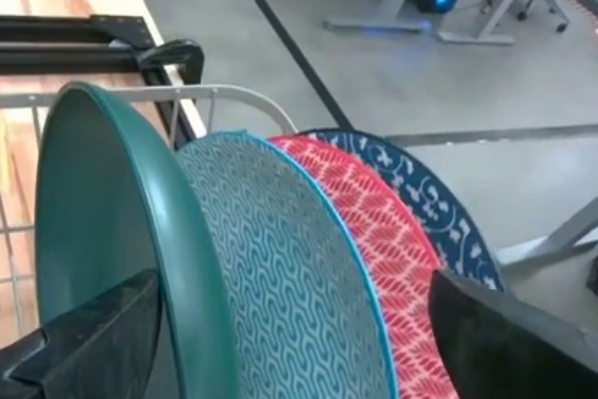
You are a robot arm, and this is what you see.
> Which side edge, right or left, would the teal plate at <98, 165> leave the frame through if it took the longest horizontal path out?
Right.
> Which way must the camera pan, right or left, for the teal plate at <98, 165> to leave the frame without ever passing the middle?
Right.
